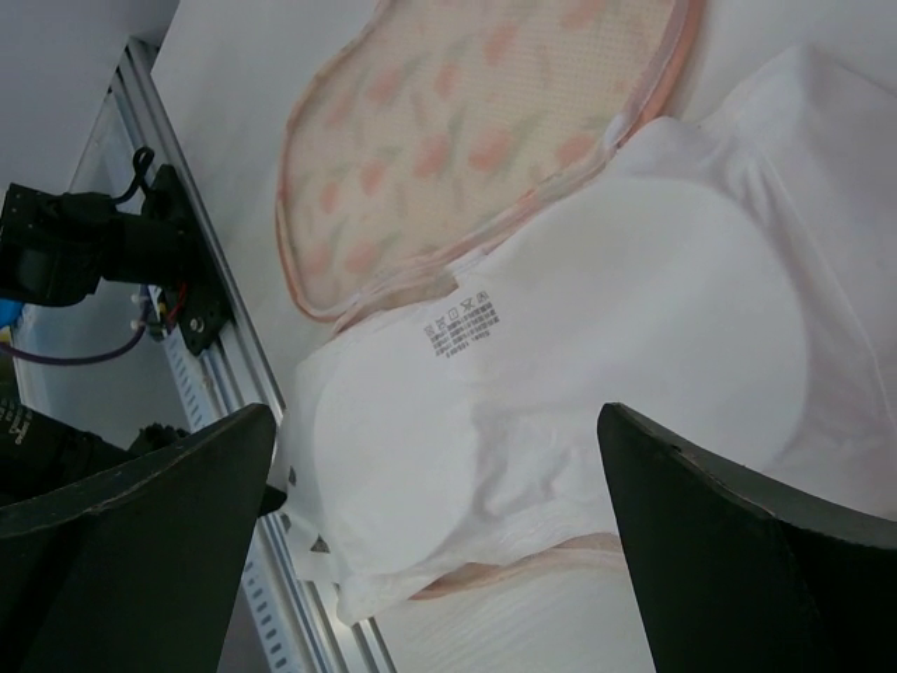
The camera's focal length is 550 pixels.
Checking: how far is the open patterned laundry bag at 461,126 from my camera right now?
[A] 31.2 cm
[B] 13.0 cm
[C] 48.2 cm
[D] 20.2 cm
A
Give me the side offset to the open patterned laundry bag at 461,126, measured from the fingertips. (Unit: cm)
Right by 1.2 cm.
